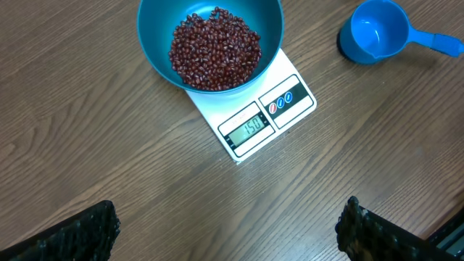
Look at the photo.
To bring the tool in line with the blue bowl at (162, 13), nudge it left.
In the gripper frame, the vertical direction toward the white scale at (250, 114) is down.
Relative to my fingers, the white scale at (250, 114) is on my right.
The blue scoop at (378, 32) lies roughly 41.3 cm from the fingertips.
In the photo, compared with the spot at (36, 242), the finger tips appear higher.
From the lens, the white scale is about 34.4 cm away.
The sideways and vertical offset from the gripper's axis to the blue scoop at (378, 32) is 23.4 cm right and 4.9 cm up.
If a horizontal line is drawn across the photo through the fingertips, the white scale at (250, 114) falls above it.
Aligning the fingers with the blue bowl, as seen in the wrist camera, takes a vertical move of 7.6 cm up.
